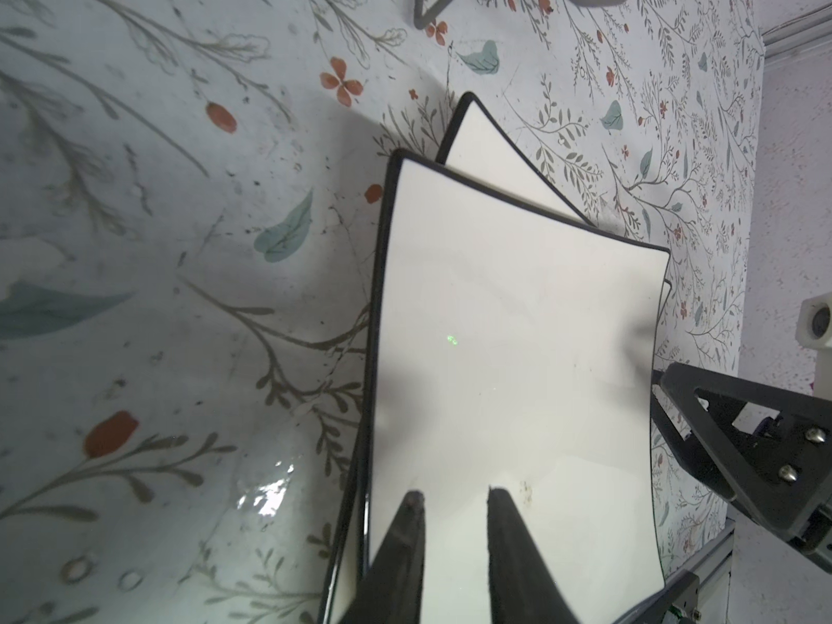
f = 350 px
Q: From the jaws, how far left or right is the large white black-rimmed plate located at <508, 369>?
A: 0.023 meters to the right, approximately.
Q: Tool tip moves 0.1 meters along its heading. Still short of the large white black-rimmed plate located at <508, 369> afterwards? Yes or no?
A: no
